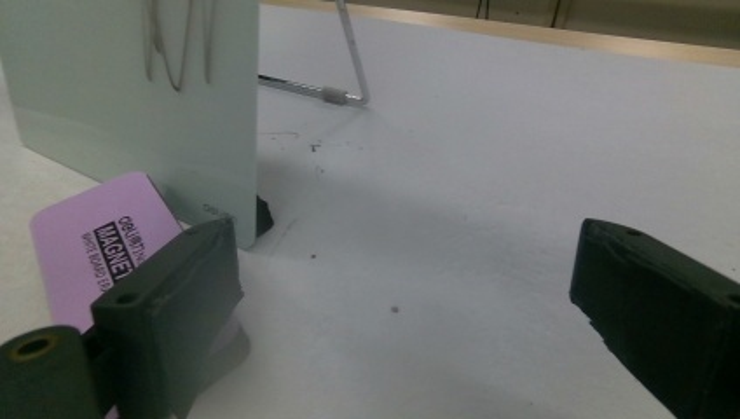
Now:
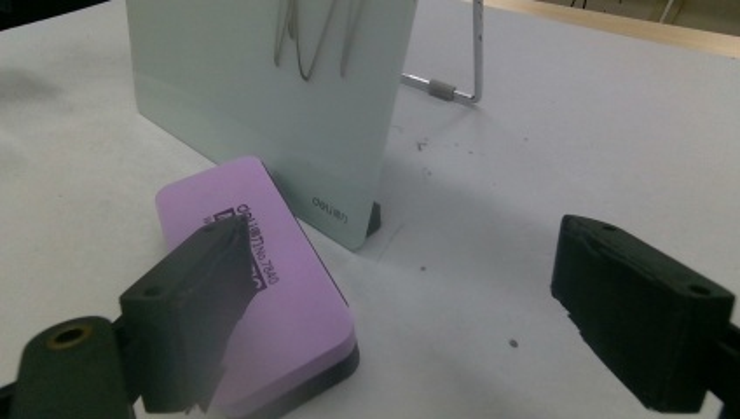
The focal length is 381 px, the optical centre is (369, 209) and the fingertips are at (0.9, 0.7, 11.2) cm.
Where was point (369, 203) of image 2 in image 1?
[252, 201]
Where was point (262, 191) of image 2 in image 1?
[146, 202]
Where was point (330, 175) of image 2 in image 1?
[213, 179]
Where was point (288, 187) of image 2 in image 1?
[179, 198]
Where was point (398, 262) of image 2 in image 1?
[291, 254]
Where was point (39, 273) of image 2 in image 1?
out of view
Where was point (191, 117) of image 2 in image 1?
[76, 143]
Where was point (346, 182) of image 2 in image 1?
[228, 183]
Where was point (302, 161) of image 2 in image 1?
[187, 170]
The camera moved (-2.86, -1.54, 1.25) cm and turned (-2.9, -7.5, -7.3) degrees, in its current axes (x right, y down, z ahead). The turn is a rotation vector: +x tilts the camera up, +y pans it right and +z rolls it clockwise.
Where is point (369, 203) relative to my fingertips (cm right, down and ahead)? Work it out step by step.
Same point in image 1: (252, 201)
Lens distortion: small
With the camera's turn undone = (252, 201) rotated by (2.9, 7.5, 7.3) degrees = (307, 171)
Parallax in x = 307 − 369 = -62 px
Pixels from centre = 307 − 369 = -62 px
Depth = (focal length × move right − pixels from centre × move ahead) / parallax = (381 × (-2.86) − (-62) × 1.25) / (-62) = (-1089.66 − (-77.5)) / (-62) = -1012.16 / (-62) = 16.3 cm
Right of the camera = (x − centre x) × depth / focal length = (369 − 369) × 16.3 / 381 = 0.0 cm
Down from the camera = (y − centre y) × depth / focal length = (203 − 209) × 16.3 / 381 = -0.3 cm
From the fingertips = (right, down, depth) − fingertips = (0.0, -0.3, 16.3) − (0.9, 0.7, 11.2) = (-0.9, -1.0, 5.1) cm
If I closed now, would that point be between the fingertips? no
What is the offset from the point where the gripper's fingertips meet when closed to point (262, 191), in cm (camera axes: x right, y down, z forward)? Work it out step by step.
Same point in image 1: (146, 202)
Lens distortion: small
With the camera's turn undone = (146, 202) rotated by (2.9, 7.5, 7.3) degrees = (211, 160)
Parallax in x = 211 − 262 = -51 px
Pixels from centre = 211 − 369 = -158 px
Depth = (focal length × move right − pixels from centre × move ahead) / parallax = (381 × (-2.86) − (-158) × 1.25) / (-51) = (-1089.66 − (-197.5)) / (-51) = -892.16 / (-51) = 17.5 cm
Right of the camera = (x − centre x) × depth / focal length = (262 − 369) × 17.5 / 381 = -4.9 cm
Down from the camera = (y − centre y) × depth / focal length = (191 − 209) × 17.5 / 381 = -0.8 cm
From the fingertips = (right, down, depth) − fingertips = (-4.9, -0.8, 17.5) − (0.9, 0.7, 11.2) = (-5.8, -1.5, 6.3) cm
If I closed now, would that point be between the fingertips? no
